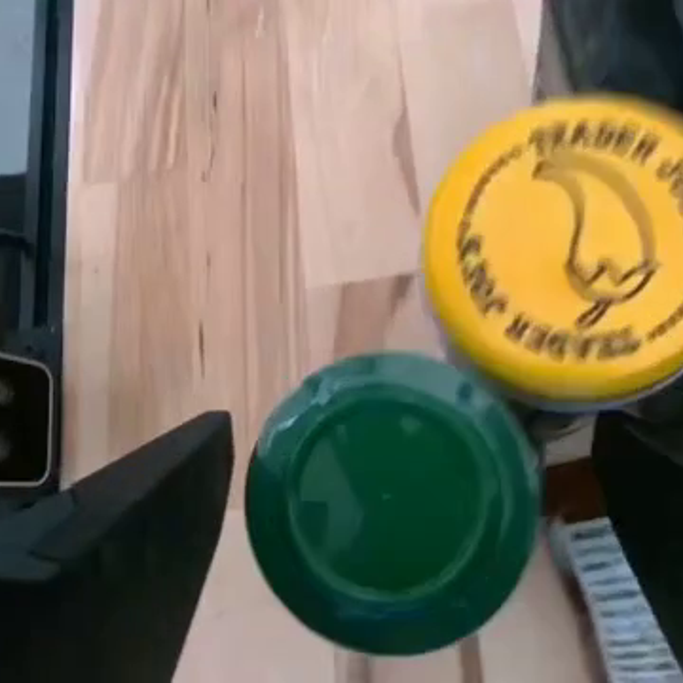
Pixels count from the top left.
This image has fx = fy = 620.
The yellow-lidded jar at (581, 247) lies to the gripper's right.
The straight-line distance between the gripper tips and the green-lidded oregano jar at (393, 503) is 2.3 cm.
